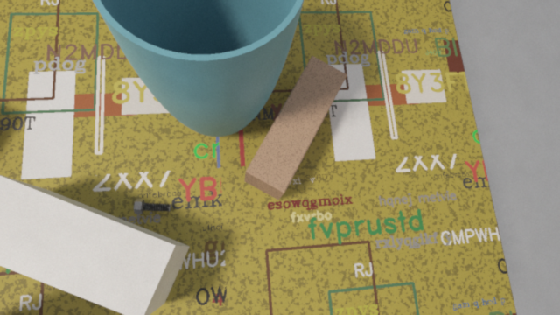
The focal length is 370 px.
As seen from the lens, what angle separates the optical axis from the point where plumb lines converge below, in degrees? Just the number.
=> 15
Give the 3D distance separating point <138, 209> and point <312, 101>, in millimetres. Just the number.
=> 146
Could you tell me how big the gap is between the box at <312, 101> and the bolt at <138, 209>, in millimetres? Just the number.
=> 56
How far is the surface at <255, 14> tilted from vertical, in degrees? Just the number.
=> 5
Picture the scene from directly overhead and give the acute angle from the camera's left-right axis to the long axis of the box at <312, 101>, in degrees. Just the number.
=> 62
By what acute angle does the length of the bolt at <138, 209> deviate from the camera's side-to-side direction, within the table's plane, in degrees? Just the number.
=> 2
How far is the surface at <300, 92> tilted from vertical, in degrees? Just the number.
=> 90
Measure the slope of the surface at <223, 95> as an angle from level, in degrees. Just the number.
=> 89
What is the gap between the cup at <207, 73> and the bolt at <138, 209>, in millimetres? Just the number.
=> 56
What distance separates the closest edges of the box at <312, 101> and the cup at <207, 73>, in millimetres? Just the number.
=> 12
